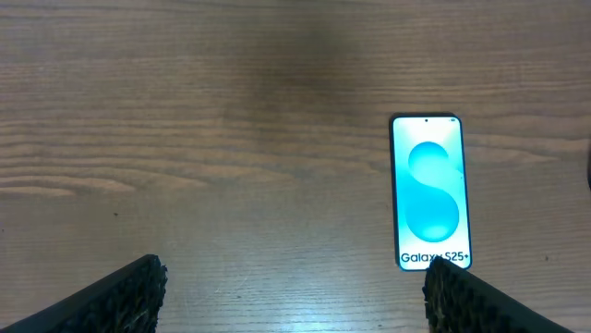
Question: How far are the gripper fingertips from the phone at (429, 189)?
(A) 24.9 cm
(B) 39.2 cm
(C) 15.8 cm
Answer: (A) 24.9 cm

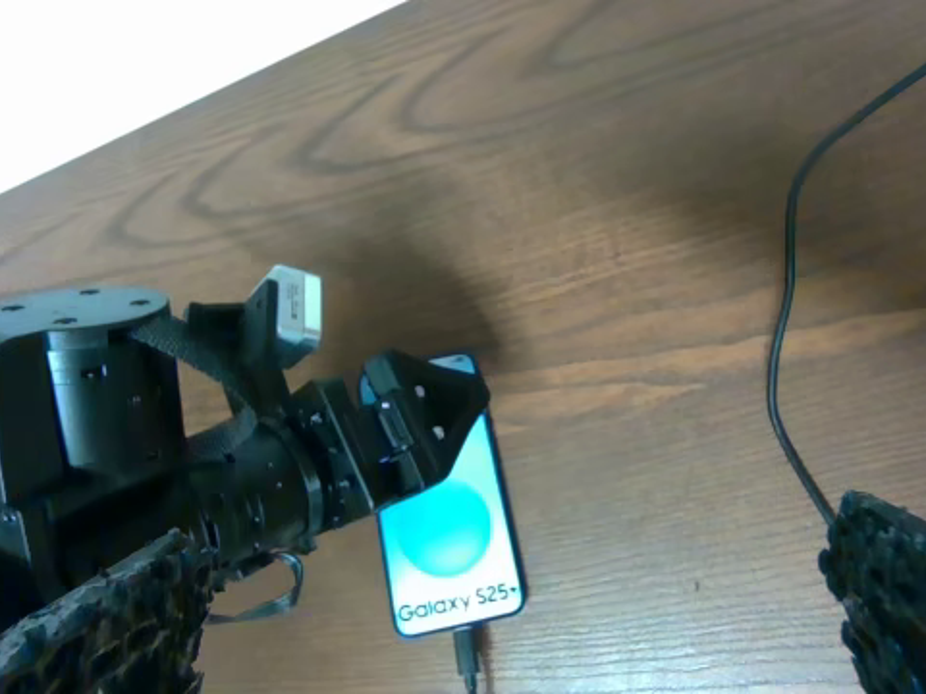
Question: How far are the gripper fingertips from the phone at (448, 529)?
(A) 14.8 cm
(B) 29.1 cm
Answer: (B) 29.1 cm

